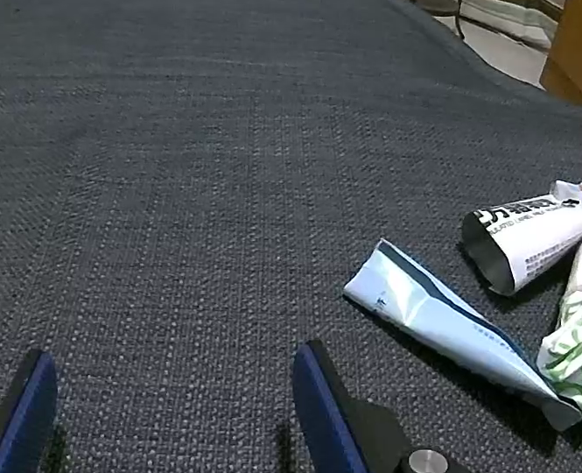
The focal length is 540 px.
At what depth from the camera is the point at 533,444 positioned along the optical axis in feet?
0.488

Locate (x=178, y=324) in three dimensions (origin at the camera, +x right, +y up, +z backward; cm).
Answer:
(-3.4, -2.7, -16.3)

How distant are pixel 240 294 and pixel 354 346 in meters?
0.041

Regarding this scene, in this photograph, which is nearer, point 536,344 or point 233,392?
point 233,392

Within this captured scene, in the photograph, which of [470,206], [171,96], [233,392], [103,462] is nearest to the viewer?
[103,462]

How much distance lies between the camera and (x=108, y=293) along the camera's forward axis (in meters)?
0.167

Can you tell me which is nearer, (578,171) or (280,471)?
(280,471)

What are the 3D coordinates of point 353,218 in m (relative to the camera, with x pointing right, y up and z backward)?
(0.024, 0.007, -0.210)

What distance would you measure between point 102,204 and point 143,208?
0.052 ft

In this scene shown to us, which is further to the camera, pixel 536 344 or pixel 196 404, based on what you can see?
pixel 536 344

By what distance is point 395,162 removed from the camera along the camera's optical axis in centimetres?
24.2

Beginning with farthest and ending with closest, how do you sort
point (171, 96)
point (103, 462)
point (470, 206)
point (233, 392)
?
point (171, 96), point (470, 206), point (233, 392), point (103, 462)

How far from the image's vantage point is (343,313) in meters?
0.176

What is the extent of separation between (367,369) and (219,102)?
155 millimetres

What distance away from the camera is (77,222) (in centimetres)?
18.7

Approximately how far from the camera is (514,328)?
0.180 metres

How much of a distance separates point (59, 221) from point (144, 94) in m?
0.097

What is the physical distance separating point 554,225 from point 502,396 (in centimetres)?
6.8

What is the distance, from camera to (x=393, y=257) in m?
0.178

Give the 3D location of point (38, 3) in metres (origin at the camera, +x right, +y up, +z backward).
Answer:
(-0.186, 0.180, -0.353)

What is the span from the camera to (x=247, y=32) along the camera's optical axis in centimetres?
33.5

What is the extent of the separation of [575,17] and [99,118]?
1.674m

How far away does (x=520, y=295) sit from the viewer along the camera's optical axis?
192 mm
